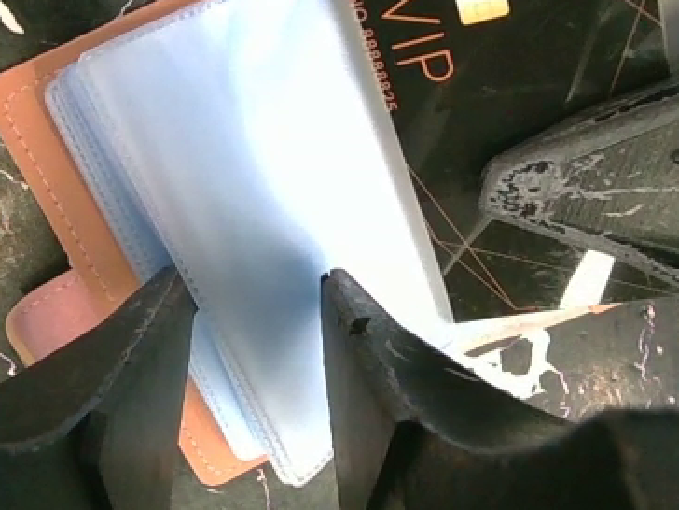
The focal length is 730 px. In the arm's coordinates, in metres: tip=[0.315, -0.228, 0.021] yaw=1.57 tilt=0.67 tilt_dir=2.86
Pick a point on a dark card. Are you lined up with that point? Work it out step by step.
Dark card: pixel (506, 25)
Where the gripper would land if it went straight down: (251, 283)
Offset right in the picture ≈ 0.045 m
Offset up in the picture ≈ 0.053 m
Picture right, in the arm's axes = (cos(yaw), sin(yaw)) = (cos(1.57), sin(1.57)) = (0.001, 1.000)
Picture up, in the arm's axes = (-sin(yaw), cos(yaw)) = (-1.000, 0.001)
Move = offset right × picture right + offset up × picture up = 0.045 × (0.001, 1.000) + 0.053 × (-1.000, 0.001) = (-0.053, 0.045) m
Goal = tip + move = (0.315, -0.228) + (-0.053, 0.045) = (0.262, -0.183) m
Length of the move = √((-0.053)² + 0.045²) = 0.070 m
Lined up (within 0.02 m)? 0.070 ≥ 0.02, so no
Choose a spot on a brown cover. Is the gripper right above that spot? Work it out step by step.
Brown cover: pixel (99, 283)
Where the gripper would land if it went straight down: (251, 283)
Offset right in the picture ≈ -0.031 m
Offset up in the picture ≈ -0.001 m
Picture right, in the arm's axes = (cos(yaw), sin(yaw)) = (cos(1.57), sin(1.57)) = (0.001, 1.000)
Picture up, in the arm's axes = (-sin(yaw), cos(yaw)) = (-1.000, 0.001)
Move = offset right × picture right + offset up × picture up = -0.031 × (0.001, 1.000) + (-0.001) × (-1.000, 0.001) = (0.001, -0.031) m
Goal = tip + move = (0.315, -0.228) + (0.001, -0.031) = (0.316, -0.259) m
Length of the move = √(0.001² + (-0.031)²) = 0.031 m
Lined up (within 0.02 m)? 0.031 ≥ 0.02, so no
